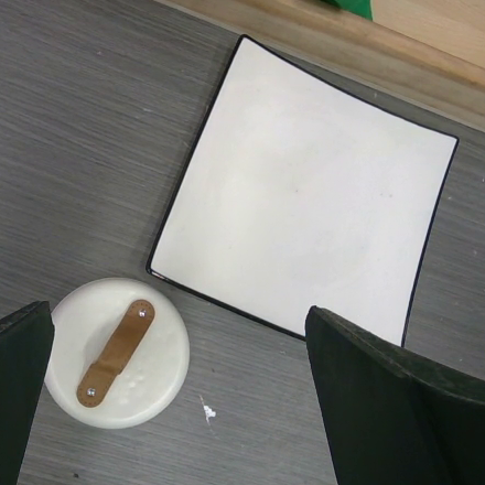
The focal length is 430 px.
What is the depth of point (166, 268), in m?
0.317
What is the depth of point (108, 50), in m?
0.353
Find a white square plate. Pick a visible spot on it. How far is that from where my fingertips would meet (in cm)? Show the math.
Where the fingertips would meet: at (177, 313), depth ~ 14.9 cm
White square plate: at (302, 207), depth ~ 35.3 cm
Ahead = object depth - fingertip depth = 35.3 - 14.9 = 20.4 cm
Right of the fingertips ~ 9.9 cm
Down from the fingertips ~ -6.3 cm
Total distance = sqrt(ahead**2 + right**2 + down**2) = sqrt(20.4**2 + 9.9**2 + (-6.3)**2) = 23.5 cm
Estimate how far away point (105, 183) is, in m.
0.340
